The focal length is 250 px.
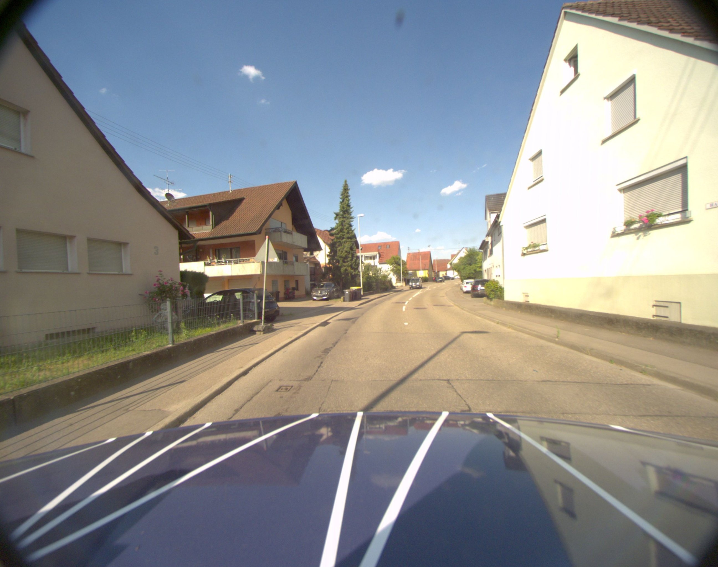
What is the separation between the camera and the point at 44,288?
613 centimetres

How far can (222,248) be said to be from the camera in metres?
20.7

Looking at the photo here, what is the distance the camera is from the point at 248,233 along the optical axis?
57.7 ft

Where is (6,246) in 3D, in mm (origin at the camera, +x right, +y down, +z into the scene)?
(-7825, -882, 5576)

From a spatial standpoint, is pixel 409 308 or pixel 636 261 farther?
pixel 409 308

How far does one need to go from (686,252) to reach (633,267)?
41.9 inches

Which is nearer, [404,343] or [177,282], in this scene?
[404,343]

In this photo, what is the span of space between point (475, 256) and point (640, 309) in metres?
41.0

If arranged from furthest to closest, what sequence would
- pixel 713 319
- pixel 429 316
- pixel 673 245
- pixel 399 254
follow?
pixel 399 254, pixel 429 316, pixel 673 245, pixel 713 319

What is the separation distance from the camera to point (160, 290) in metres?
8.40

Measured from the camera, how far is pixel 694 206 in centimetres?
497

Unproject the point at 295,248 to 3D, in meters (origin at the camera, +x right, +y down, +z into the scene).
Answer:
(-6.41, -3.71, 24.81)

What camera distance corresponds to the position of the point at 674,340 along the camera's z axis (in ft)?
17.5

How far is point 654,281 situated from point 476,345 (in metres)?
4.33

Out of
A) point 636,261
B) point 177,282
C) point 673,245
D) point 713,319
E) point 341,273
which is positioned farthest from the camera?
point 341,273

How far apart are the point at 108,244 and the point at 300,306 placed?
11687mm

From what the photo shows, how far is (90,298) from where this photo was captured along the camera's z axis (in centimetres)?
696

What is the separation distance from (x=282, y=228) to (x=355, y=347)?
61.4 feet

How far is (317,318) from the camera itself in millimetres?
12143

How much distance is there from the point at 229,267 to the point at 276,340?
13682 mm

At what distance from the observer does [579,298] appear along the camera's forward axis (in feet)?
25.5

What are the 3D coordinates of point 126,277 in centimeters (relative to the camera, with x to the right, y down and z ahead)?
(-731, -26, 788)

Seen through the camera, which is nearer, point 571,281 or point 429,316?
point 571,281
